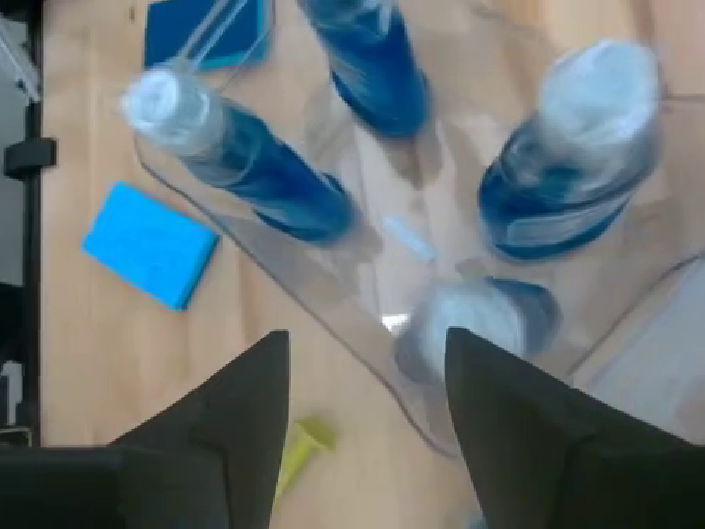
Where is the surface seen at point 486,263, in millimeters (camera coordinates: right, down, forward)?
(82, 0, 299)

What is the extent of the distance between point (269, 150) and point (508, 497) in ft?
0.590

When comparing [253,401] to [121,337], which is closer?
[253,401]

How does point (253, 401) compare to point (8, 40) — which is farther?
point (8, 40)

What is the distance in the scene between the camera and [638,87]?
0.444 ft

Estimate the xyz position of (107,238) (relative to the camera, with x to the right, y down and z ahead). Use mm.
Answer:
(-193, -20, 365)

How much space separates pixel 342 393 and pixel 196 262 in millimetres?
140

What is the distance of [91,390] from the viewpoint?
366 millimetres

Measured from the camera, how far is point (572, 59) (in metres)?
0.140

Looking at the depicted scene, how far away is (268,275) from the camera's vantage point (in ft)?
1.111

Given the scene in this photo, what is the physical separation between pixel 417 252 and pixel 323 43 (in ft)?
0.450

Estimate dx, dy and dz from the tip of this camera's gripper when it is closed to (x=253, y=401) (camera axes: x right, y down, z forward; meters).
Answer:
(-0.019, 0.001, -0.039)

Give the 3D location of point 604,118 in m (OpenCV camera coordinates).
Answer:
(0.071, -0.041, 0.138)

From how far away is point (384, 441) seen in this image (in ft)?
0.983

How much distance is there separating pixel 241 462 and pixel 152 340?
32.6cm

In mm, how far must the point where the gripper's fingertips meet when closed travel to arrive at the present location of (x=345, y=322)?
210

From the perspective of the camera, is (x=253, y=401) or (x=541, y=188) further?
(x=541, y=188)

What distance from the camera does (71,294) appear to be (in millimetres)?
386

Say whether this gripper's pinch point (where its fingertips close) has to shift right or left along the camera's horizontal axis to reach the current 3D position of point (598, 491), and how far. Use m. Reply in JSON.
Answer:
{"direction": "right", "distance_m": 0.025}

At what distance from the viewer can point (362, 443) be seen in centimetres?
30.3

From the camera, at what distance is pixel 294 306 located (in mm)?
330

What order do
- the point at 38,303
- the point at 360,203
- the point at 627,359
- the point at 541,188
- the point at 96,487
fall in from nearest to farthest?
the point at 96,487
the point at 541,188
the point at 627,359
the point at 360,203
the point at 38,303

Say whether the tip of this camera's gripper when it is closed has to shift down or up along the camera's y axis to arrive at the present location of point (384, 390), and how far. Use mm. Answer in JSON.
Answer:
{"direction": "down", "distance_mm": 61}

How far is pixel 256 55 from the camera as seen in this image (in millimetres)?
370

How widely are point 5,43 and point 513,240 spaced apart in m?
0.469

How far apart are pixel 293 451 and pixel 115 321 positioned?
0.184 m

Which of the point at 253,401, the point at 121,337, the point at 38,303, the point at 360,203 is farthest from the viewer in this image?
the point at 38,303
